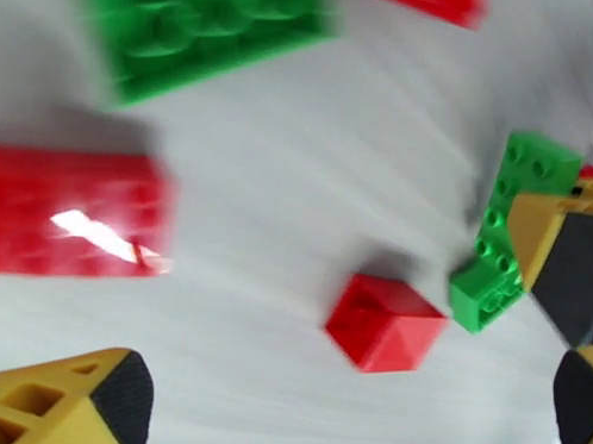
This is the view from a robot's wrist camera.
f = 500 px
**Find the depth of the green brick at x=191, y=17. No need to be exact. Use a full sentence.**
The green brick at x=191, y=17 lies at roughly 119 millimeters from the camera.

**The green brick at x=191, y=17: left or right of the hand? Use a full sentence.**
In this image, the green brick at x=191, y=17 sits on the gripper's left.

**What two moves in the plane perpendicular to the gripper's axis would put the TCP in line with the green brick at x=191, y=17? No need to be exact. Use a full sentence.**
In the end effector's frame, pointing the fingers straight at the green brick at x=191, y=17 calls for a shift of 38 millimeters to the left and 59 millimeters up.

